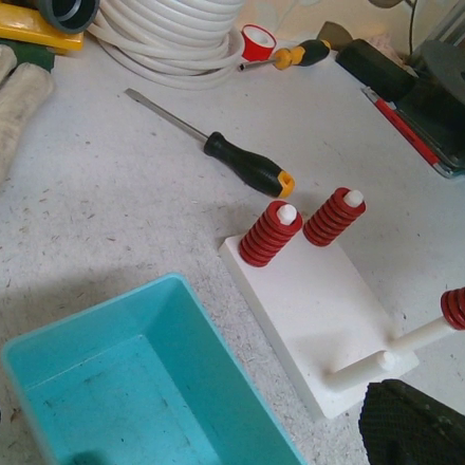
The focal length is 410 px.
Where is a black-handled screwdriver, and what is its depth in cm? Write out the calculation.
Position in the image: (255, 169)
Endpoints: (125, 91), (291, 191)
Apparent span = √((291 - 125)² + (191 - 91)²) = 194 px
Physical span ≈ 20.0 cm
Depth = focal length · physical span / apparent span = 410 · 20.0 / 194 = 42.3 cm
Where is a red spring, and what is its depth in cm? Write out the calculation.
Position in the image: (335, 216)
Endpoints: (321, 207), (344, 229)
Apparent span = √((344 - 321)² + (229 - 207)²) = 32 px
Physical span ≈ 2.8 cm
Depth = focal length · physical span / apparent span = 410 · 2.8 / 32 = 35.9 cm
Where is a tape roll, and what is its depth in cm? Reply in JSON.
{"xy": [260, 41], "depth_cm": 54.5}
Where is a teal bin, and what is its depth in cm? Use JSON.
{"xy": [133, 385], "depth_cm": 27.1}
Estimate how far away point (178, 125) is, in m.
0.430
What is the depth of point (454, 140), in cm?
61.0
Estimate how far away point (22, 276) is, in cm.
28.8
